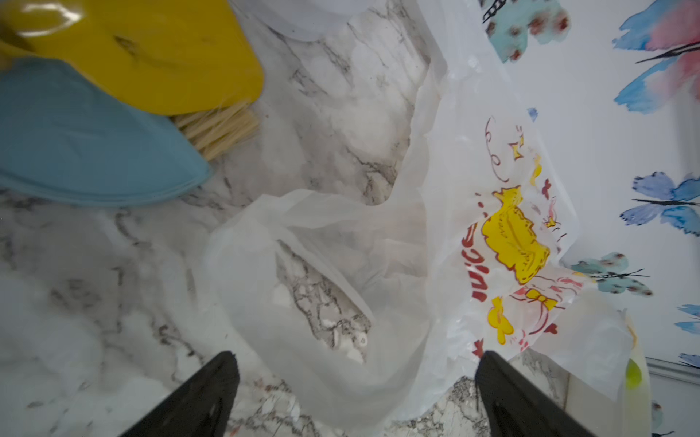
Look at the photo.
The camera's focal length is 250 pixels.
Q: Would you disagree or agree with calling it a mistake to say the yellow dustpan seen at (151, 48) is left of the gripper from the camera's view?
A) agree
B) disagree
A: B)
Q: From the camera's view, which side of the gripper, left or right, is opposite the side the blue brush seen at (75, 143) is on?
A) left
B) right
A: B)
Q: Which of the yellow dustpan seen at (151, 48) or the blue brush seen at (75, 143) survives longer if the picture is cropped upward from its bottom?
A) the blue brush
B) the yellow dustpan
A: B)
